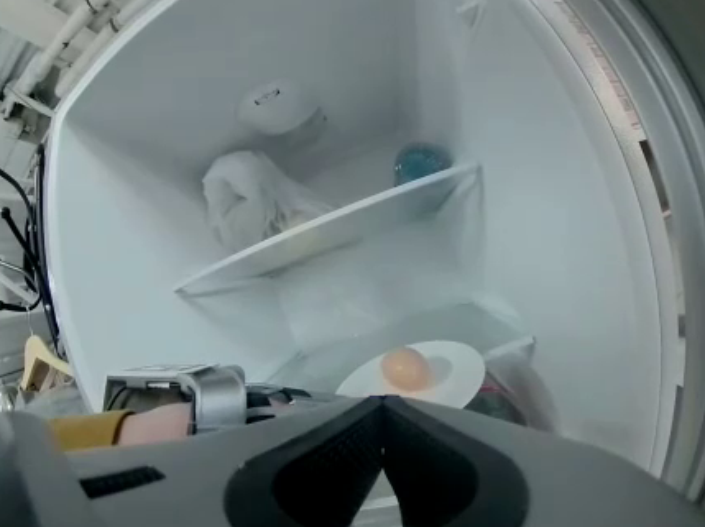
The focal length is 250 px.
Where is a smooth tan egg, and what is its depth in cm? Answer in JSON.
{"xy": [406, 368], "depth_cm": 22.6}
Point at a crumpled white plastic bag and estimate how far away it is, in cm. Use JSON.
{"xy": [252, 196], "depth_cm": 35.6}
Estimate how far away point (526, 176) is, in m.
0.17
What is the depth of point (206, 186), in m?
0.32
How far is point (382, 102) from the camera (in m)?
0.38
